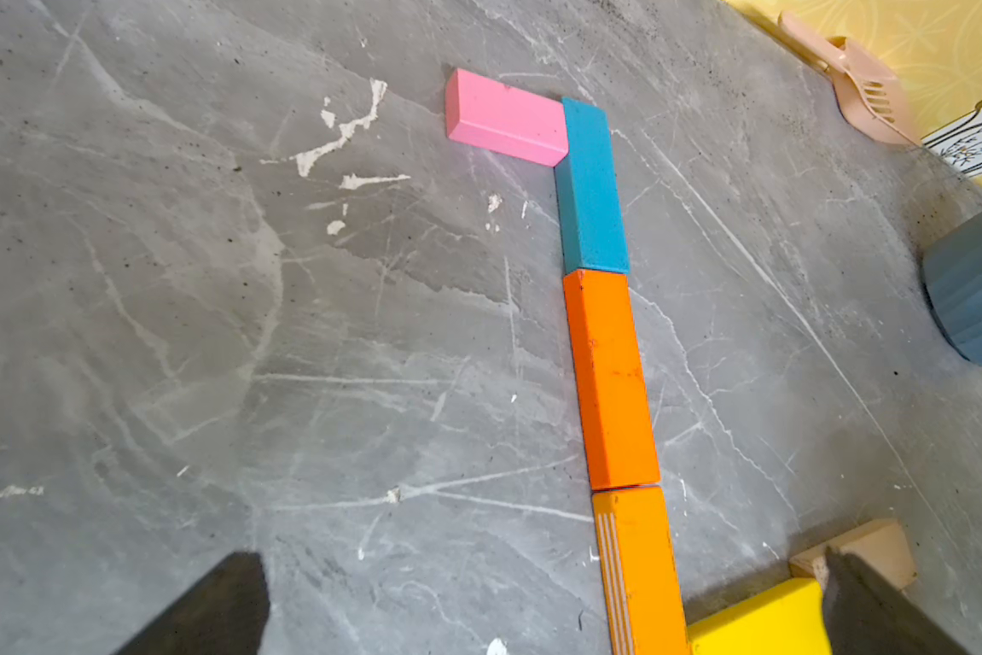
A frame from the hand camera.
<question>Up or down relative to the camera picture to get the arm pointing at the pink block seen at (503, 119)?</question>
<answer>Go up.</answer>
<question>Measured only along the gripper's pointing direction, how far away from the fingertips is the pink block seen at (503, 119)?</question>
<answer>20.5 cm more.</answer>
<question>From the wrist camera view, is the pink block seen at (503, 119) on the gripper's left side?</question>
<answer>yes</answer>
